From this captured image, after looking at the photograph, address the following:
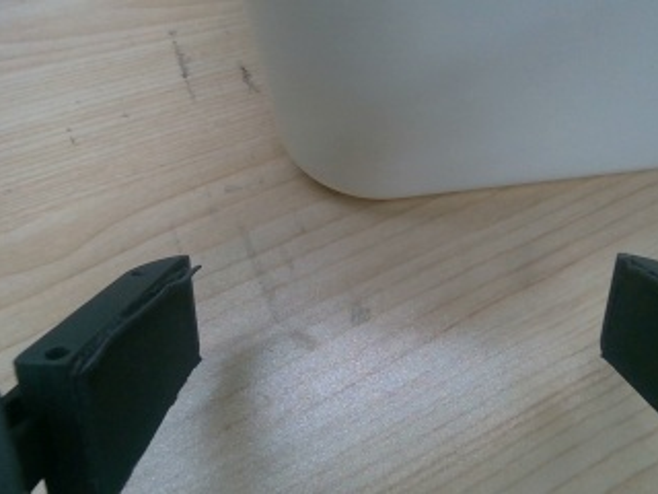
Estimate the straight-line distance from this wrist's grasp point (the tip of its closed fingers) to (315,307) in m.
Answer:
0.023

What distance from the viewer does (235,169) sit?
14.5cm

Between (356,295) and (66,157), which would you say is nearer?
(356,295)

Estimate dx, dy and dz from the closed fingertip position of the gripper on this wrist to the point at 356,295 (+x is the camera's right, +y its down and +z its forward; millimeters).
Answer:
(-8, 7, 10)

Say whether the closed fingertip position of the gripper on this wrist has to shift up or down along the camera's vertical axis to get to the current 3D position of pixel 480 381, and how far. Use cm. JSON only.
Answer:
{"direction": "down", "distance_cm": 2.7}

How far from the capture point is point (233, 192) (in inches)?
5.54

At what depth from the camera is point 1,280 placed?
0.418 feet

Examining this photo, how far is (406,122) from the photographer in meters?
0.106

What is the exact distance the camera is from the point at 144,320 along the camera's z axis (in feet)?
0.244

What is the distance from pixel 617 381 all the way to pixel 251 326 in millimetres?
94

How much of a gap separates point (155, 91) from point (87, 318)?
0.119 meters

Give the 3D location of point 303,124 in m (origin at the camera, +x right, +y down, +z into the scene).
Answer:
(-0.007, -0.032, 0.115)

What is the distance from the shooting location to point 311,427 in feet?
0.347

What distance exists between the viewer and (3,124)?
0.518 ft

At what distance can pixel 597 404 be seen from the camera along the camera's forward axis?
0.106 meters

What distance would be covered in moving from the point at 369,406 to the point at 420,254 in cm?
4.5

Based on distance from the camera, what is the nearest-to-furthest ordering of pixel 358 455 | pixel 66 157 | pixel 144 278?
1. pixel 144 278
2. pixel 358 455
3. pixel 66 157

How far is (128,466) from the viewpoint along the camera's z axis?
0.072 m

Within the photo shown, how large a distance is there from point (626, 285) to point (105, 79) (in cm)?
17.8

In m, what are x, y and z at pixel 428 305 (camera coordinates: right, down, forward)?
(0.027, 0.016, 0.120)

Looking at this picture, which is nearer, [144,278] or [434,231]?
[144,278]

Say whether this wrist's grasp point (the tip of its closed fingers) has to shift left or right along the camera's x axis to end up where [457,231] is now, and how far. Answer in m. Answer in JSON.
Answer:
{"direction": "right", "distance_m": 0.023}

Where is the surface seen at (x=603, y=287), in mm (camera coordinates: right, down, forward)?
(77, 11, 121)

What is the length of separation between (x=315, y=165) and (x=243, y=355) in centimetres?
5.6

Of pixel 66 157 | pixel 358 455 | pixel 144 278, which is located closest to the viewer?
pixel 144 278

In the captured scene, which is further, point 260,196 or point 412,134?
point 260,196

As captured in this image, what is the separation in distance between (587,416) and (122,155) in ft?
0.509
